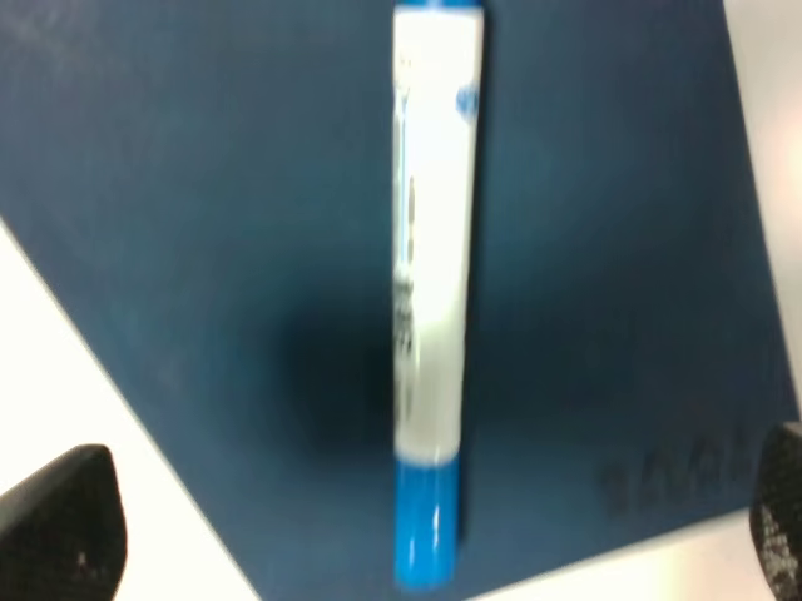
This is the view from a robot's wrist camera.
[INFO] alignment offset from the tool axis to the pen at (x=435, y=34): Right by 0.1 inches; up by 2.6 inches
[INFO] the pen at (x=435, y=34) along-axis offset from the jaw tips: 2.1 inches
